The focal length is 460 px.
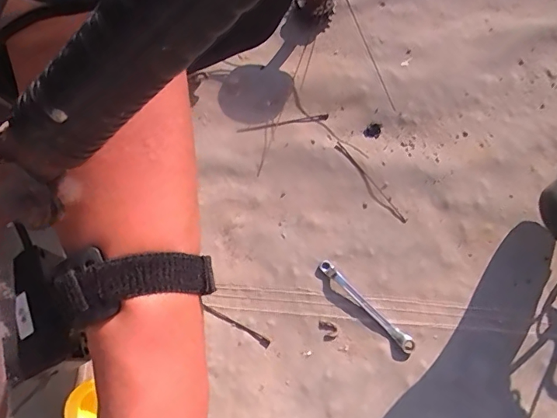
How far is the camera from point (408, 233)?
560 mm

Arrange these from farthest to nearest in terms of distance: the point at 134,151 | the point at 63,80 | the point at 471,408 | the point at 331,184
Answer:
1. the point at 331,184
2. the point at 471,408
3. the point at 134,151
4. the point at 63,80

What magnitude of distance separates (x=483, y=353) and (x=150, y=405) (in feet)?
1.374

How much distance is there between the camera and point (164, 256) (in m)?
0.234

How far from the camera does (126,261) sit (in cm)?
22.4

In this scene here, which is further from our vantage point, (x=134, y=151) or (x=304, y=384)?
(x=304, y=384)

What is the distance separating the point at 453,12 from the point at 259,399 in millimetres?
586

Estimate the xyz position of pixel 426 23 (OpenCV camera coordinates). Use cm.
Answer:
(21.3, -26.7, 66.4)

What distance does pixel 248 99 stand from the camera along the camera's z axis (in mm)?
634

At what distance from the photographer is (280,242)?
1.869 feet

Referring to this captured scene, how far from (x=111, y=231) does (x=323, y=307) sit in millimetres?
358

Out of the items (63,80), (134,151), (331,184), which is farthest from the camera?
(331,184)

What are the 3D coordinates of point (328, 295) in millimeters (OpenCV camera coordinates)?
(59, 102, 543)

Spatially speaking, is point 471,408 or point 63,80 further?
point 471,408

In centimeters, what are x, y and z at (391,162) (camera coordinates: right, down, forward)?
(14.6, -5.9, 59.2)

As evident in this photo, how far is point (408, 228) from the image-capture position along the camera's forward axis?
1.849 feet

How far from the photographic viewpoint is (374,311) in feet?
1.748

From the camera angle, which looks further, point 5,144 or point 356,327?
point 356,327

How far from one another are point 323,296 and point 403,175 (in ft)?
0.607

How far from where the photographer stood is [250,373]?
0.516 meters

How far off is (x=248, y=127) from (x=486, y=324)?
0.380 meters

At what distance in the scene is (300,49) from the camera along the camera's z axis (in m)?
0.648

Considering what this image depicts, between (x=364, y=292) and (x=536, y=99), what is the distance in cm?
34.2
